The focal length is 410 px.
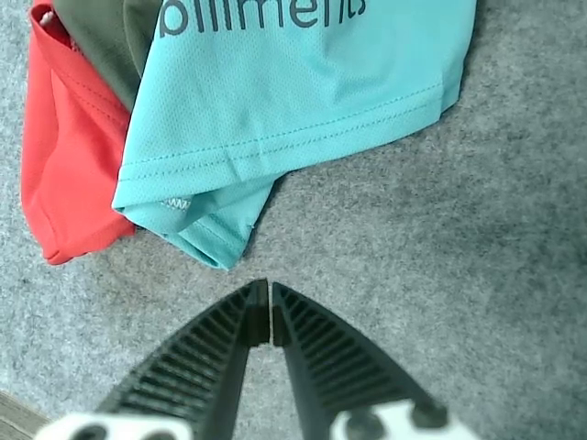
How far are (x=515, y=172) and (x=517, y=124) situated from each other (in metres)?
0.023

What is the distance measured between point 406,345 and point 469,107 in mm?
119

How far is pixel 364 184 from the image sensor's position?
0.212m

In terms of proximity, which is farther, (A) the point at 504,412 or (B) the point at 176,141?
(A) the point at 504,412

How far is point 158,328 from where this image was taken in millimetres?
242

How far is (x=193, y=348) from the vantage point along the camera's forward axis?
97mm

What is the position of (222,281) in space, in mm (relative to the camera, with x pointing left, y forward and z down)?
(39, 232, 34)

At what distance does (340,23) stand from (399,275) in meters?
0.119

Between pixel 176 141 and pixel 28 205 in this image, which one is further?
pixel 28 205

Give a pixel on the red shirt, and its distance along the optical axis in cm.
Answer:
[69,175], 20.4 cm

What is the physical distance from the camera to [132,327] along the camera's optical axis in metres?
0.247

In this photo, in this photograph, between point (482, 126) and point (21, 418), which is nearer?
point (482, 126)

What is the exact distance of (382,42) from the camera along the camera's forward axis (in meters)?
0.176

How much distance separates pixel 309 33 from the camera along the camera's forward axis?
6.48 inches

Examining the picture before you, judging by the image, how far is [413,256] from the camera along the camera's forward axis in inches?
8.09

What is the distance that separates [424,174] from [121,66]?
146 mm

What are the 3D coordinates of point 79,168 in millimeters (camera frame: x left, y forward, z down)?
(103, 202, -26)

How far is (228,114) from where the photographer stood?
0.542ft
